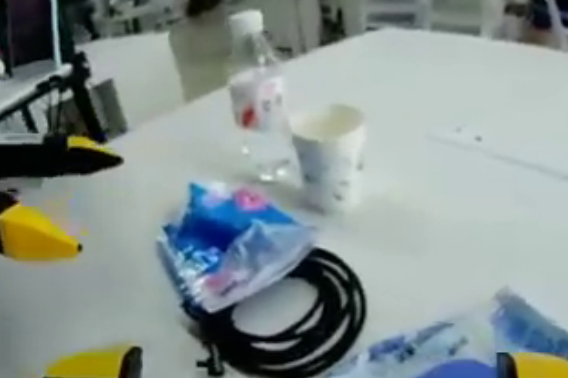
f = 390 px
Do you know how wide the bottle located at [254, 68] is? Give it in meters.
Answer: Somewhere near 0.052 meters.
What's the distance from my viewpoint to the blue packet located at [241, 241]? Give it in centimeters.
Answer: I'd estimate 24.7 centimeters.
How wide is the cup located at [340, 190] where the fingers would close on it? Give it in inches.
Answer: About 2.1 inches.
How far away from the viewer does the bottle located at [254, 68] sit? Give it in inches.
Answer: About 14.0 inches.
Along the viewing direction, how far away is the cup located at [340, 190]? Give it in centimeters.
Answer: Depth: 33.8 centimeters.
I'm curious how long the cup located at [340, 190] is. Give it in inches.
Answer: I'd put the cup located at [340, 190] at 3.8 inches.
